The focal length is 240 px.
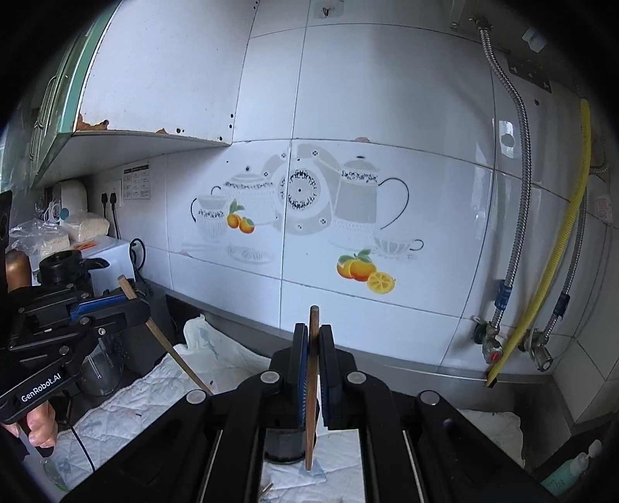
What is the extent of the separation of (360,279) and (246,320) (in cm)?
26.2

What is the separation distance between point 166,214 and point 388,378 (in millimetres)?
613

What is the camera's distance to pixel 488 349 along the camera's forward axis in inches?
10.97

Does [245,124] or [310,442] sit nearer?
[310,442]

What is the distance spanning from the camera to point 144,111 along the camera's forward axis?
7.77 inches

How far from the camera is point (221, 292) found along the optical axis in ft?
1.65

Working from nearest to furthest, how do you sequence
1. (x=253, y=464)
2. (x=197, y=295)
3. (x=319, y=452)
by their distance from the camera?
(x=253, y=464) → (x=319, y=452) → (x=197, y=295)

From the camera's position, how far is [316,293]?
423 millimetres

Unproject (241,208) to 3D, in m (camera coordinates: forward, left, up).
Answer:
(0.423, 0.129, 0.110)

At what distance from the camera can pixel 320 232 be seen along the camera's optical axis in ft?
1.27

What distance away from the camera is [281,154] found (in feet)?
1.21

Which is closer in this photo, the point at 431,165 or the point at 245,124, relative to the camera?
the point at 431,165

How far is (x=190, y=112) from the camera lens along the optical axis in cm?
27.3

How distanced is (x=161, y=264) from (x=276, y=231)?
0.38m

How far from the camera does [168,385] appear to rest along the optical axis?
1.284 feet

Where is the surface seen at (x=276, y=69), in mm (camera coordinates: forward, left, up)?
(318, 64, 361)

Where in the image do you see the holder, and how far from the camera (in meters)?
[284, 437], 0.254 meters

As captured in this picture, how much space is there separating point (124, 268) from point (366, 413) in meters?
0.65
